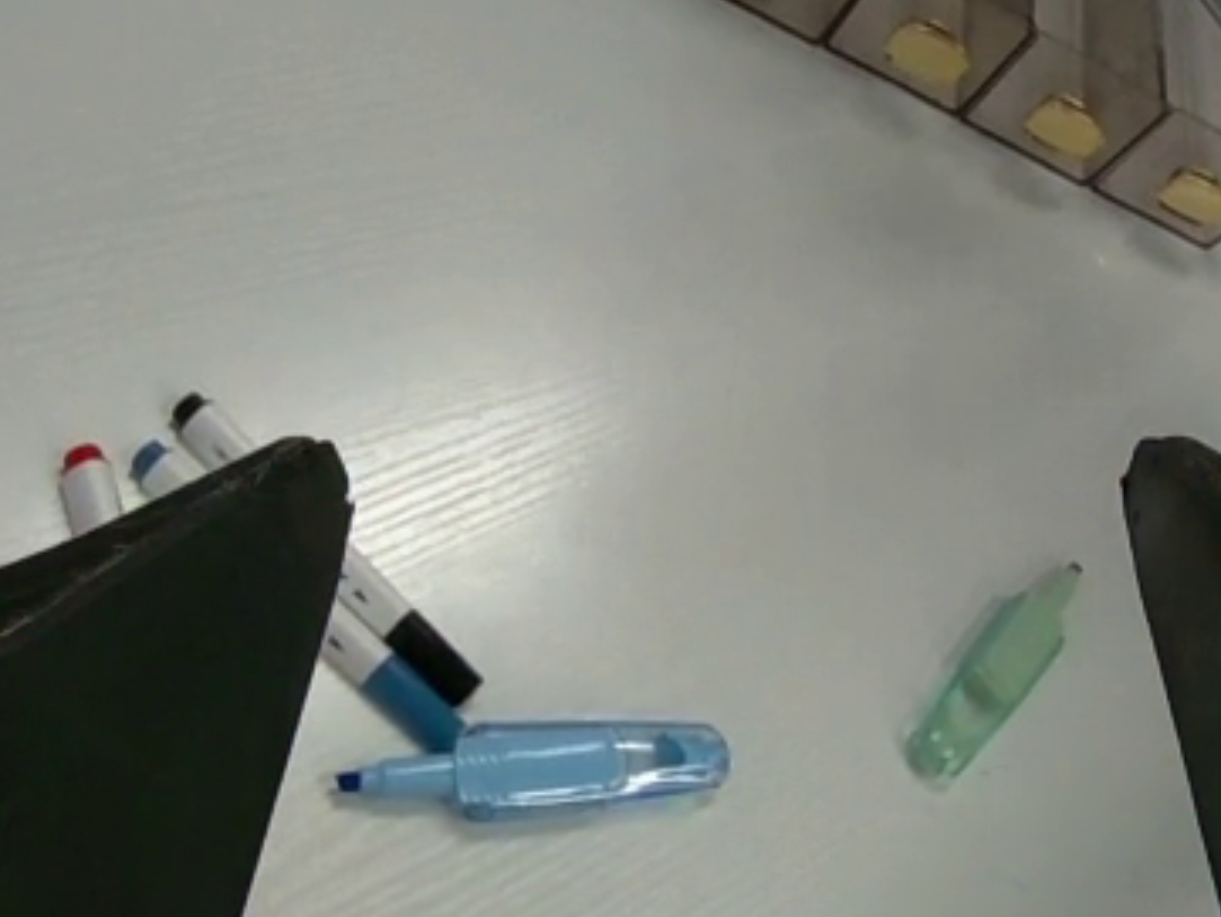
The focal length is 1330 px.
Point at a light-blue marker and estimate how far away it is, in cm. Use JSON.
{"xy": [515, 769], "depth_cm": 37.7}
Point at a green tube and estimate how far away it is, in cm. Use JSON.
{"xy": [1019, 644], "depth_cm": 49.2}
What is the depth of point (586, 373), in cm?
47.3
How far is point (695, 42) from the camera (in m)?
0.593
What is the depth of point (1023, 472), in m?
0.552
